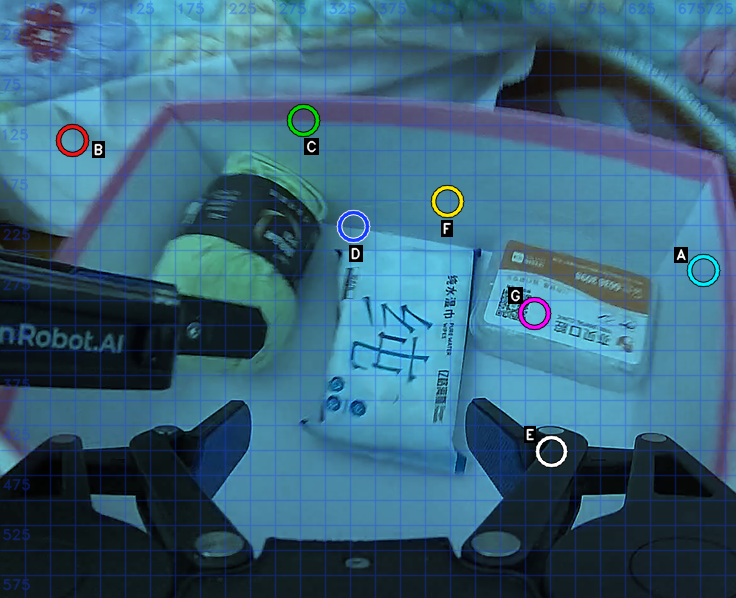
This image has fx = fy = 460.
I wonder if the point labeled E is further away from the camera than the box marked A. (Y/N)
N

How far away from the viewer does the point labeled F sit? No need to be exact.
It's 216 mm away.

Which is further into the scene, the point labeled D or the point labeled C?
The point labeled D, I'd say.

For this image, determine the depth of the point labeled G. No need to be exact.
It's roughly 193 mm from the lens.

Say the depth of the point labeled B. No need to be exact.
Estimated at 273 mm.

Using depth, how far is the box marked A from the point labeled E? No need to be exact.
Around 114 mm.

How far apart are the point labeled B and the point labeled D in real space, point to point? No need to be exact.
Approximately 212 mm.

